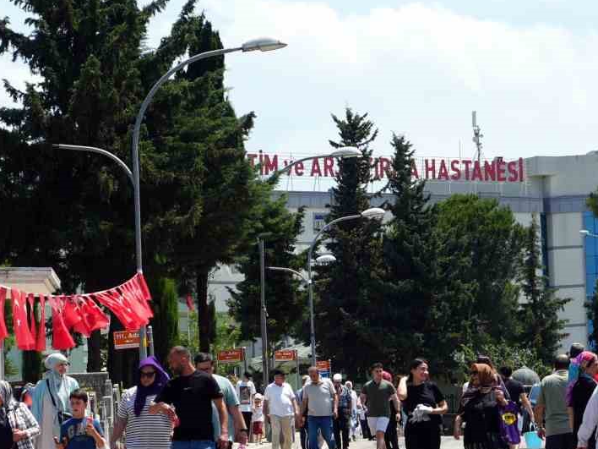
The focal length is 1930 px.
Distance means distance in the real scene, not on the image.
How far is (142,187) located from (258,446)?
14.6 m

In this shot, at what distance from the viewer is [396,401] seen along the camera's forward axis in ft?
118

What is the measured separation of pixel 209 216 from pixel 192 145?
8.11 feet

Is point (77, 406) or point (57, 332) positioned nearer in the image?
point (77, 406)

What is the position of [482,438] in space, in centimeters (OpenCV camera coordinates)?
(196, 228, 2053)

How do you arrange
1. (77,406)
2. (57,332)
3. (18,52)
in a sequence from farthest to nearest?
(18,52) → (57,332) → (77,406)

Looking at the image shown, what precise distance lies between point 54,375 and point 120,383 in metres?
36.6

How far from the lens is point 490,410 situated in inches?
806

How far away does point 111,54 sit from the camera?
191 feet

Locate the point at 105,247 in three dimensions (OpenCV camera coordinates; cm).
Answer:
(-566, 66, 5661)

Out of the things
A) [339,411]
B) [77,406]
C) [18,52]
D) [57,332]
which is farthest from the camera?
[18,52]

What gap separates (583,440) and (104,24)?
1685 inches

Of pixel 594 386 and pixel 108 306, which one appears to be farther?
pixel 108 306

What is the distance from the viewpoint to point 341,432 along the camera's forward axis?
45.6 metres

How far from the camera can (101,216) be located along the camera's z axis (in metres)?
57.0

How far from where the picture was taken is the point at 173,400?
18.4m

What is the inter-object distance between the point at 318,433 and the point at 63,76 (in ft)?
75.6

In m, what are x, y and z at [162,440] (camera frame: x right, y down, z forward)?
(-1.31, 2.08, 18.65)

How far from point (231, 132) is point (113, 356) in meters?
8.15

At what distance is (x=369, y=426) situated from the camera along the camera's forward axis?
38.4 m

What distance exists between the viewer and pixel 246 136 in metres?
65.1

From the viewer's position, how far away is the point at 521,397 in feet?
109
